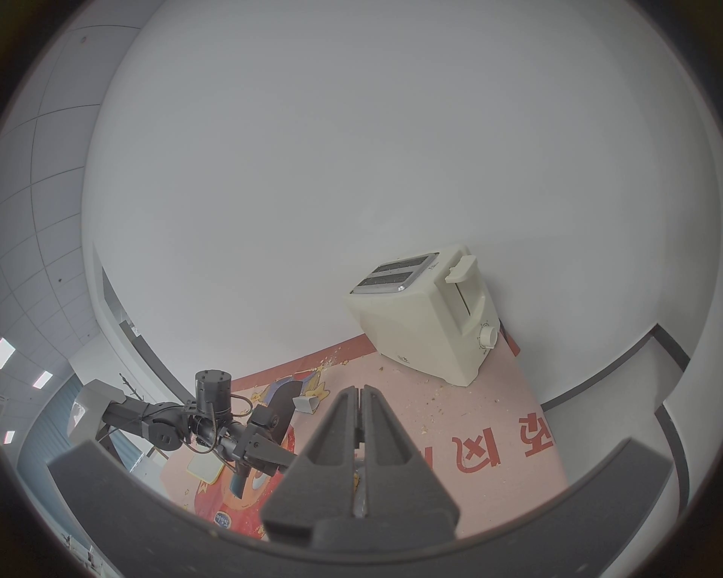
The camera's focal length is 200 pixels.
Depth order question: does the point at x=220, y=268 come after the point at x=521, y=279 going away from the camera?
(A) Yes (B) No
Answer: A
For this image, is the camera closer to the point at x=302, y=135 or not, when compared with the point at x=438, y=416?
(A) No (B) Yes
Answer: A
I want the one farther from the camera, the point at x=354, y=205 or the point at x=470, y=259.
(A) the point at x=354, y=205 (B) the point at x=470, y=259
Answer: A
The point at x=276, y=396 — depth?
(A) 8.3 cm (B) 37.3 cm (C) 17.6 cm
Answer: B
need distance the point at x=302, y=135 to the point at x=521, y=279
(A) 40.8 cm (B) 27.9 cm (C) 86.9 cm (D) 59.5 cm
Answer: D
